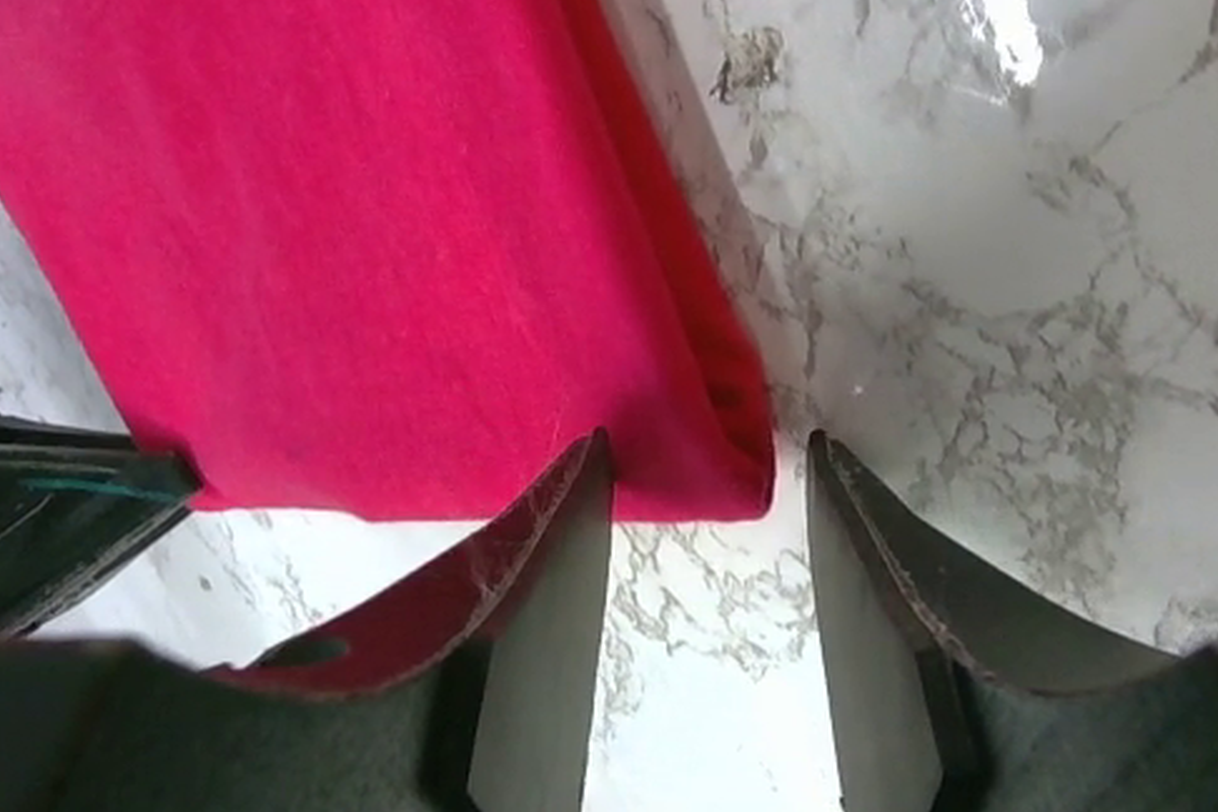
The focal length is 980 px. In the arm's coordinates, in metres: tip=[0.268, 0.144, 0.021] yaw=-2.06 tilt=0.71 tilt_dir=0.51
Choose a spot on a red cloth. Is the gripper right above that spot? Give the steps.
Red cloth: pixel (271, 56)
Going straight down, the gripper lands at: (709, 459)
Offset right in the image ≈ -0.093 m
Offset up in the image ≈ 0.049 m
Image right, in the arm's axes = (cos(yaw), sin(yaw)) = (cos(-2.06), sin(-2.06)) = (-0.470, -0.883)
Image up, in the arm's axes = (-sin(yaw), cos(yaw)) = (0.883, -0.470)
Move = offset right · image right + offset up · image up = -0.093 · (-0.470, -0.883) + 0.049 · (0.883, -0.470) = (0.087, 0.059) m
Target = tip + move = (0.268, 0.144) + (0.087, 0.059) = (0.355, 0.203) m
Distance to move = √(0.087² + 0.059²) = 0.105 m
Lined up (within 0.02 m)? 0.105 ≥ 0.02, so no
